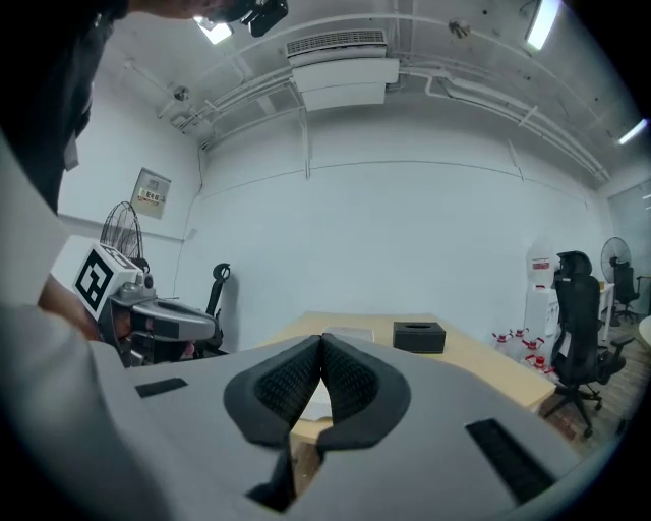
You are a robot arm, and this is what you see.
Prompt: In this photo, does the spot at <242, 290> lie less than 3 m from the point the shot was taken from?
Response: yep

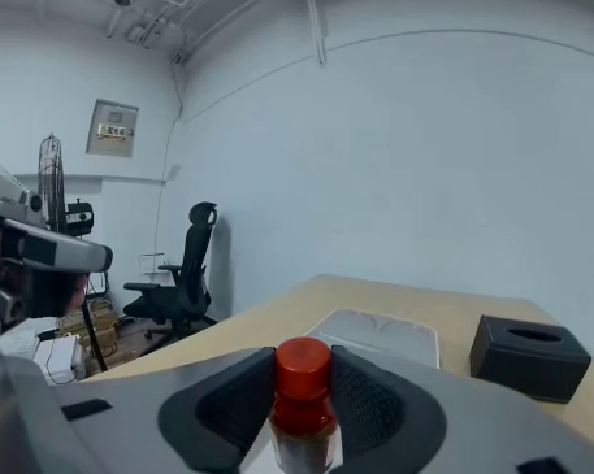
Prompt: In this photo, does the spot at <204, 155> lie less than 1 m from the point the shot was taken from?
Response: nope

